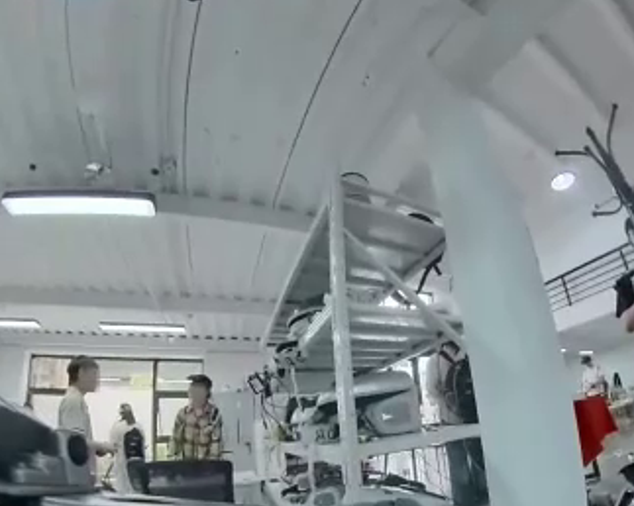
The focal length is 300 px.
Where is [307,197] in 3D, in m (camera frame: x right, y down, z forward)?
(-0.076, -0.412, 2.310)

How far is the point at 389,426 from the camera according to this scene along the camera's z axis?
0.845 meters

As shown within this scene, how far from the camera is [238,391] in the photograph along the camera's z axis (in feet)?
14.836

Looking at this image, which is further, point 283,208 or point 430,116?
point 283,208

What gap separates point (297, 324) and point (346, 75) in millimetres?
1278

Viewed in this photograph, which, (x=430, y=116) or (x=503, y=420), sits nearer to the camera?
(x=503, y=420)

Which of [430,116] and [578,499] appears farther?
[430,116]

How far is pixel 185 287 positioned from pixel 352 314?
9.979ft

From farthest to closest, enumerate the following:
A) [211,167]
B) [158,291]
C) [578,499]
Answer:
1. [158,291]
2. [211,167]
3. [578,499]

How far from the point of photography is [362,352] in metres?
1.231

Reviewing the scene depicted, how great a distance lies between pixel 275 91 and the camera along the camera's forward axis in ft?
5.393

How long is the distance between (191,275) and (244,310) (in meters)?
0.798

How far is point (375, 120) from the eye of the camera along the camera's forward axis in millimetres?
1759

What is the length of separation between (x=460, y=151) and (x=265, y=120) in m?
1.158

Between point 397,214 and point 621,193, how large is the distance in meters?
0.766

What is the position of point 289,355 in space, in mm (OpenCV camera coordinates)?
(-107, 354, 1019)

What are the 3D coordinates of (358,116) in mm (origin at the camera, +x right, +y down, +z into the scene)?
(206, -794, 1748)

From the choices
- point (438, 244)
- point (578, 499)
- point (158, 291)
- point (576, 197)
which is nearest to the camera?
point (578, 499)

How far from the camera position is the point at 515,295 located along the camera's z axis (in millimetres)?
712

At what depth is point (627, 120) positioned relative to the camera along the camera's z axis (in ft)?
10.522

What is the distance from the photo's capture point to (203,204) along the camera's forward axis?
223.9 centimetres

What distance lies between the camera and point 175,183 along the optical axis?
7.112ft

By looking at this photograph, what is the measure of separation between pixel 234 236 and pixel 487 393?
2424 mm
